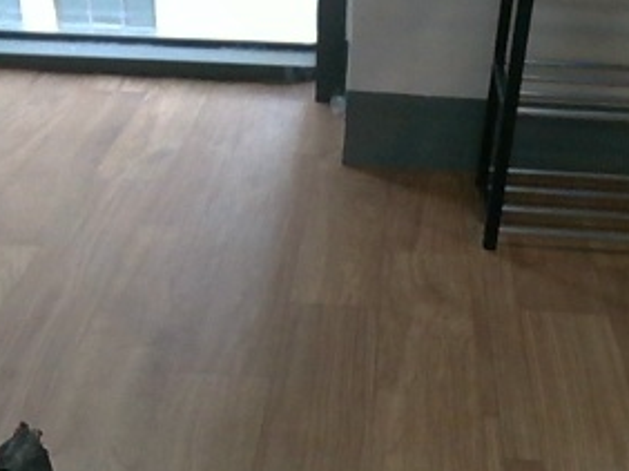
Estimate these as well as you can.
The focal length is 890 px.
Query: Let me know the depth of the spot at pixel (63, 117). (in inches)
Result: 57.8 in
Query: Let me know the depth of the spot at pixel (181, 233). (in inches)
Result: 45.1 in
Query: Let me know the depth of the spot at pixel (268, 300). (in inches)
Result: 40.0 in
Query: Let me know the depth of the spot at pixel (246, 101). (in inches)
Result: 60.1 in
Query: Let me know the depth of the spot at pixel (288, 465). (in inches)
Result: 31.1 in
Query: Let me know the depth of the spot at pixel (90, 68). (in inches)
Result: 65.1 in
